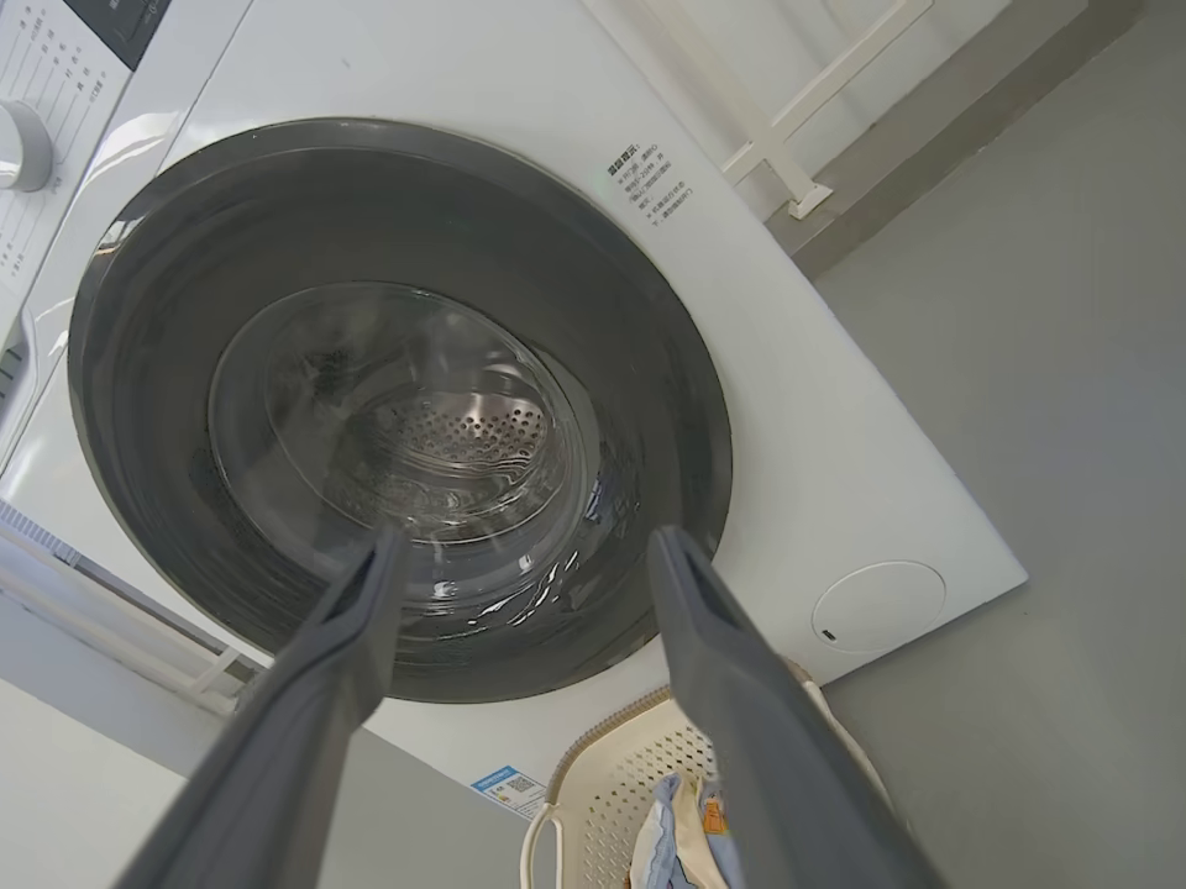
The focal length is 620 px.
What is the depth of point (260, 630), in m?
0.53
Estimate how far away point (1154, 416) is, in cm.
50.3
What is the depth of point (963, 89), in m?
0.96
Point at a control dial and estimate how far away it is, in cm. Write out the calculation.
Pixel: (10, 143)
Edge pixels: (3, 189), (15, 100)
Apparent size = sqrt((15 - 3)^2 + (189 - 100)^2) = 90 px
Real size ≈ 5.4 cm
Depth = focal length * real size / apparent size = 620 * 5.4 / 90 = 37.2 cm
